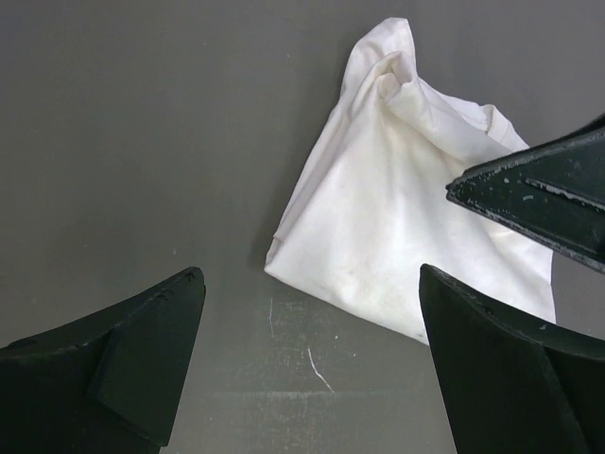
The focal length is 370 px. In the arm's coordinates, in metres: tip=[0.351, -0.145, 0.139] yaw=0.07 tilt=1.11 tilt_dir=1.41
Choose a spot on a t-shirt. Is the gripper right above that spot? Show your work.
T-shirt: at (406, 209)
Spot straight below the gripper: (240, 284)
Gap right in the picture: about 0.105 m
Gap up in the picture: about 0.052 m
Picture right, in the arm's axes = (cos(yaw), sin(yaw)) = (cos(0.07), sin(0.07)) = (0.998, 0.070)
Picture up, in the arm's axes = (-sin(yaw), cos(yaw)) = (-0.070, 0.998)
Move = gap right * picture right + gap up * picture up = 0.105 * (0.998, 0.070) + 0.052 * (-0.070, 0.998) = (0.101, 0.059) m
New position = tip + move = (0.351, -0.145) + (0.101, 0.059) = (0.452, -0.086) m
Distance to move = sqrt(0.101^2 + 0.059^2) = 0.117 m
Lined up (within 0.02 m)? 0.117 >= 0.02, so no
